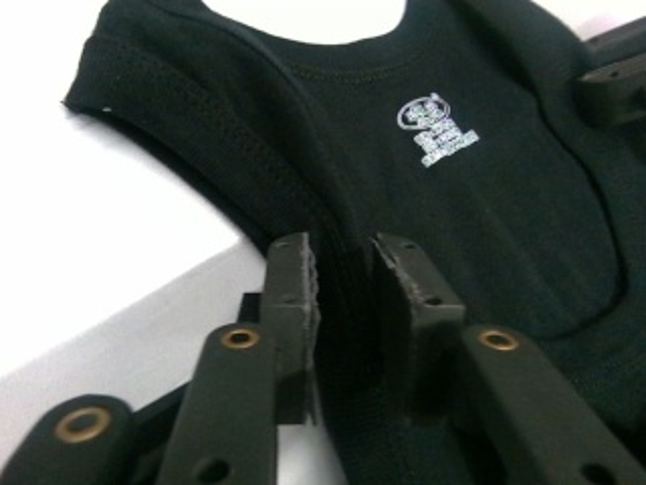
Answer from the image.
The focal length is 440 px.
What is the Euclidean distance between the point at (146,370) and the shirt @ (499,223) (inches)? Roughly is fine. About 4 in
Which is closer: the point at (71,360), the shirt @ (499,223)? The point at (71,360)
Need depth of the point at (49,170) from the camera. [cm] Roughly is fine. About 10 cm
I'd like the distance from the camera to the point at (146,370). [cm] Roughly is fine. About 9 cm
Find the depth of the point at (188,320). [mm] About 99 mm
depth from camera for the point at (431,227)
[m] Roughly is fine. About 0.12 m
